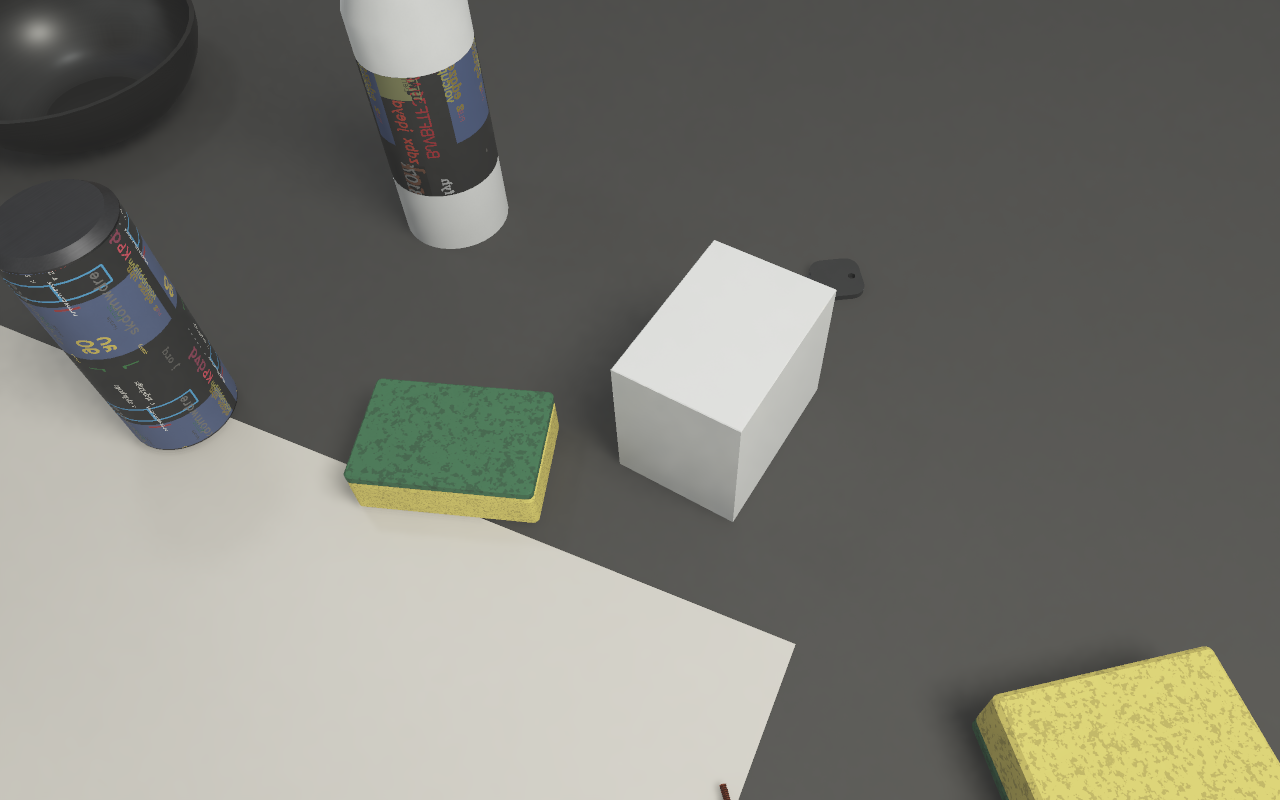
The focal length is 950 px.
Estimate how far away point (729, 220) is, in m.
0.553
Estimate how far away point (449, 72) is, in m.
0.461
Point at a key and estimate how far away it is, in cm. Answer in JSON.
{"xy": [838, 277], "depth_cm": 52.0}
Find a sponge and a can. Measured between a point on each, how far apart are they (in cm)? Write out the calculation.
Sponge: at (454, 450), depth: about 43.2 cm
Can: at (114, 311), depth: about 39.3 cm
Gap in the image plane: about 14.6 cm
Depth gap = 43.2 - 39.3 = 3.9 cm
Total distance = sqrt(gap in the image plane^2 + depth gap^2) = sqrt(14.6^2 + 3.9^2) = 15.1 cm
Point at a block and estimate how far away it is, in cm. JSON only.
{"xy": [721, 377], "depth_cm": 39.3}
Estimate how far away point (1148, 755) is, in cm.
33.9
